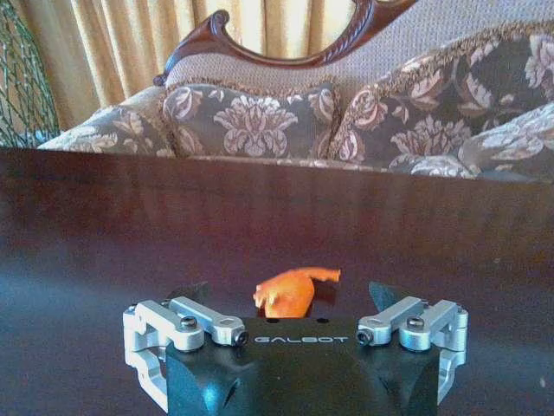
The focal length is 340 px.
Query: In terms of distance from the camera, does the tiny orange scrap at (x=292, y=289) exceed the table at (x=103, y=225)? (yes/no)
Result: no
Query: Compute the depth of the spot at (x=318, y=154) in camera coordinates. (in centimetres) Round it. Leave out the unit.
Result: 132
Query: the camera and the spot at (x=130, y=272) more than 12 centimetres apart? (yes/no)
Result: yes
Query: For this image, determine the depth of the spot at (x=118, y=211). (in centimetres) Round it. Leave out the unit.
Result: 33
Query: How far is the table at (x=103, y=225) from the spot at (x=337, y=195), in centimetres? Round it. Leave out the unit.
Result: 22
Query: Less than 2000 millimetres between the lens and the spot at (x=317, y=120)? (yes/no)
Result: yes
